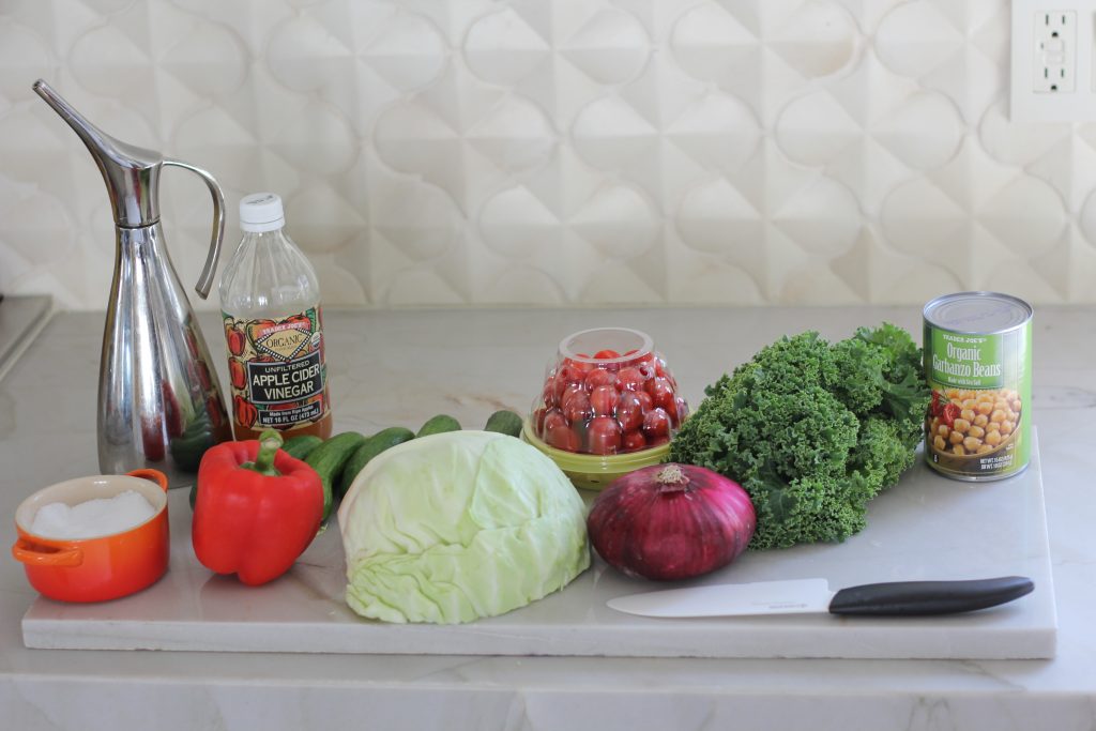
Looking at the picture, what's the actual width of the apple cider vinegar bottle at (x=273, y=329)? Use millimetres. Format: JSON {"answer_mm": 71}
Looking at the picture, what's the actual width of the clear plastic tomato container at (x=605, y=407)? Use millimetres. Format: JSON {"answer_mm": 114}
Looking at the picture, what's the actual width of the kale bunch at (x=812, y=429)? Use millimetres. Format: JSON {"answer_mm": 181}
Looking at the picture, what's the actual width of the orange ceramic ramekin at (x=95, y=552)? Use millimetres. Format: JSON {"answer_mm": 99}
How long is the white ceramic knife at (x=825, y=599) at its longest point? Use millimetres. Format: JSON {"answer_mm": 268}
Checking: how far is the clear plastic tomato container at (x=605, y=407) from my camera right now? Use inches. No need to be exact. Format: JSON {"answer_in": 59}
